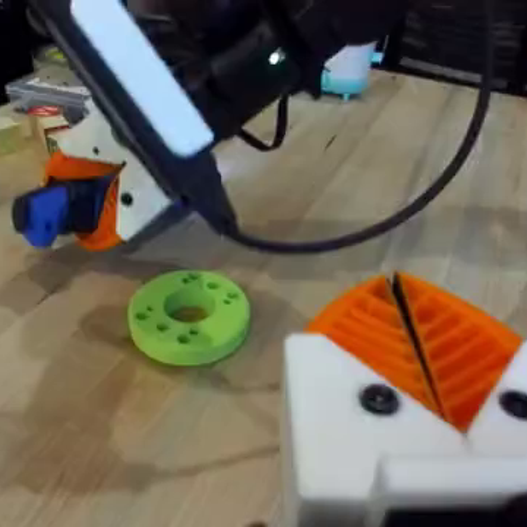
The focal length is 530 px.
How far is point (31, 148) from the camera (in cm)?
61.7
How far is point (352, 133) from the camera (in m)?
0.707
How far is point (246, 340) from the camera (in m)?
0.394
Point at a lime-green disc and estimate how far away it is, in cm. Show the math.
Pixel: (188, 308)
Endpoints: (128, 318), (249, 318)
Apparent size = 249 - 128 = 121 px
Real size ≈ 8.6 cm
Depth = focal length * real size / apparent size = 530 * 8.6 / 121 = 37.7 cm
